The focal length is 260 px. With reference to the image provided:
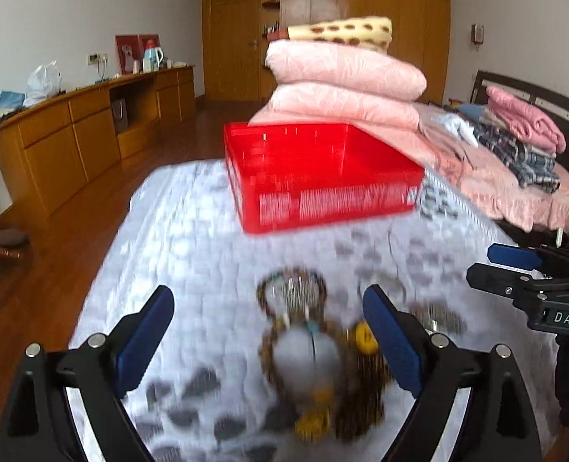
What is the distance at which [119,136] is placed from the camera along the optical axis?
1439 mm

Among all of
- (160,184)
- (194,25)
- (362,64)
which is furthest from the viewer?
(194,25)

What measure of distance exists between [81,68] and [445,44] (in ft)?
13.424

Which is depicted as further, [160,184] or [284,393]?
[160,184]

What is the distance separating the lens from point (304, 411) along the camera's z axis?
13.7 centimetres

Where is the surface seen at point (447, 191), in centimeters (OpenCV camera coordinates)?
(29.9, -6.8, 39.6)

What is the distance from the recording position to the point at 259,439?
12.0 cm

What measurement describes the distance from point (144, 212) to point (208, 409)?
10.28 inches

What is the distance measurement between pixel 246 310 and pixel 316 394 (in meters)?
0.090

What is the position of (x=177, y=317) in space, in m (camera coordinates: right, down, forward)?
(-0.087, 0.072, 0.189)

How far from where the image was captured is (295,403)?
0.142 m

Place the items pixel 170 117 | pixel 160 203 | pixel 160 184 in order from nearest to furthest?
1. pixel 160 203
2. pixel 160 184
3. pixel 170 117

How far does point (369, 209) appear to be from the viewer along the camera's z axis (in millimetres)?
302

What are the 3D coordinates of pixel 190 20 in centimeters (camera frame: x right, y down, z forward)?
(-129.6, -300.4, 255.2)

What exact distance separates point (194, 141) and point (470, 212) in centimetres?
203.1

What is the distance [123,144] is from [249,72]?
2616 millimetres

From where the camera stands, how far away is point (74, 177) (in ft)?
3.633

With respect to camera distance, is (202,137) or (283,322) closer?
(283,322)

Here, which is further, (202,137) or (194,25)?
(194,25)

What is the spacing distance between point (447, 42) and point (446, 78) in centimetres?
54.4

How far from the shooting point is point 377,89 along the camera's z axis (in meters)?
0.837

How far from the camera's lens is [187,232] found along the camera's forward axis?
0.278 metres

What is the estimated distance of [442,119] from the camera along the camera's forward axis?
1.007 meters
